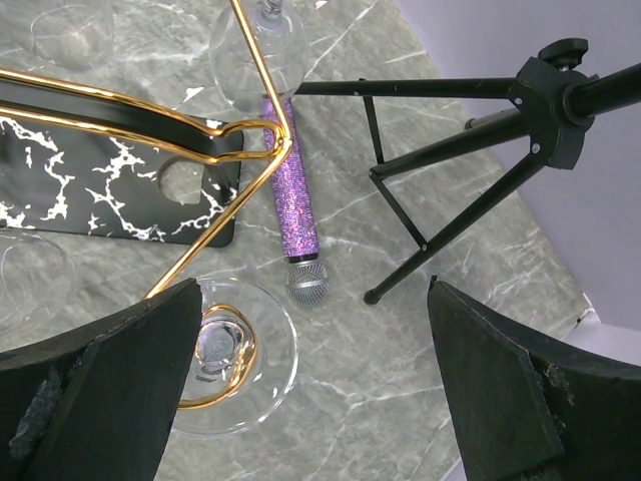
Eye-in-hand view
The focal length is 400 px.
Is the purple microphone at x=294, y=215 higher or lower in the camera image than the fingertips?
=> In the camera image, the purple microphone at x=294, y=215 appears higher than the fingertips.
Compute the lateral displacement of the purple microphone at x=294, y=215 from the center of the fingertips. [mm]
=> 34 mm to the left or so.
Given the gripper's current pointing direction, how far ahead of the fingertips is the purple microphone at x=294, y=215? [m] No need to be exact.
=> Roughly 0.22 m.
